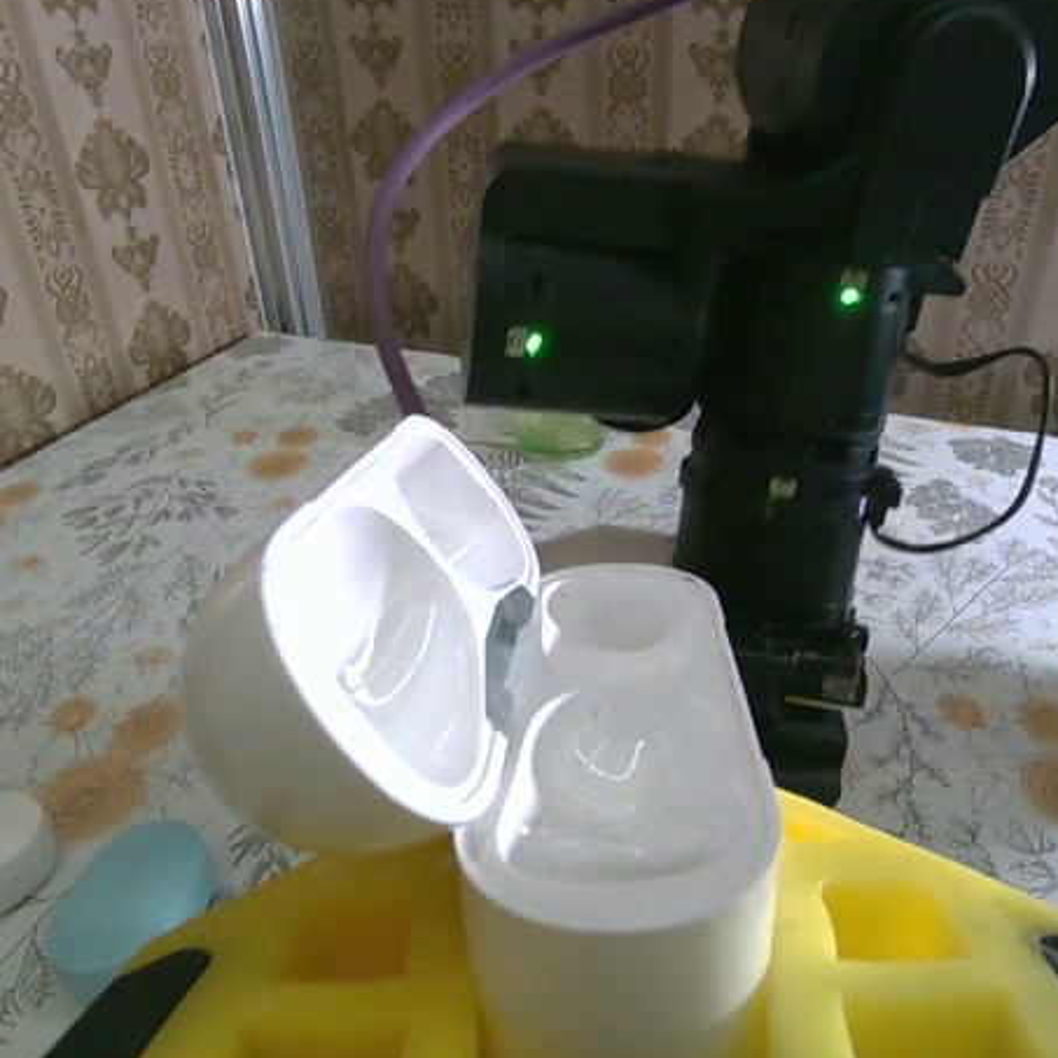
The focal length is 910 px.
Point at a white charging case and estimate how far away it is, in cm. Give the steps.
Position in the image: (393, 687)
Opposite edges: (286, 523), (762, 971)
Apparent size = √((762 − 286)² + (971 − 523)²) = 654 px
Real size ≈ 4.2 cm
Depth = focal length × real size / apparent size = 910 × 4.2 / 654 = 5.8 cm
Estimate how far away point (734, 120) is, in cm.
66.4
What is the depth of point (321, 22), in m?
0.732
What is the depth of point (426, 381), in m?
0.729
